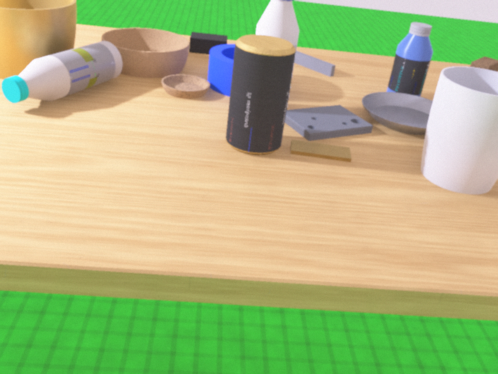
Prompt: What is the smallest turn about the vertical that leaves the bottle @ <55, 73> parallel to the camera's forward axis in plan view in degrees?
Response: 24

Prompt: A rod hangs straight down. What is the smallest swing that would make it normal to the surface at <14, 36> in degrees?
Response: 85

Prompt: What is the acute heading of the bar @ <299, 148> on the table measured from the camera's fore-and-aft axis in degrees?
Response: 89

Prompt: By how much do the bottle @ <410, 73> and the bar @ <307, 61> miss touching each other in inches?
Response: 3.9

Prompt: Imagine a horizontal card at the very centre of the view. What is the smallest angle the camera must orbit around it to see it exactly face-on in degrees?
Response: 61

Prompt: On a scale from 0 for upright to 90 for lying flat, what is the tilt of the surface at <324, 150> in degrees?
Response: 89

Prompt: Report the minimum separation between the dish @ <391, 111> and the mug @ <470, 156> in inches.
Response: 0.9

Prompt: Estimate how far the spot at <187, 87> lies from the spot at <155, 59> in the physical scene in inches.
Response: 2.5

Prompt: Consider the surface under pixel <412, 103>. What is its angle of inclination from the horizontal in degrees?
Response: 40

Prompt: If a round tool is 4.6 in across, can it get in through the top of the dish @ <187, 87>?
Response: nope

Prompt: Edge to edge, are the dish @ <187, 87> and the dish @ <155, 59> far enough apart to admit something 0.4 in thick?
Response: yep

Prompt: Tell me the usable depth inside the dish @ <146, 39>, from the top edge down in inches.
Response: 1.4

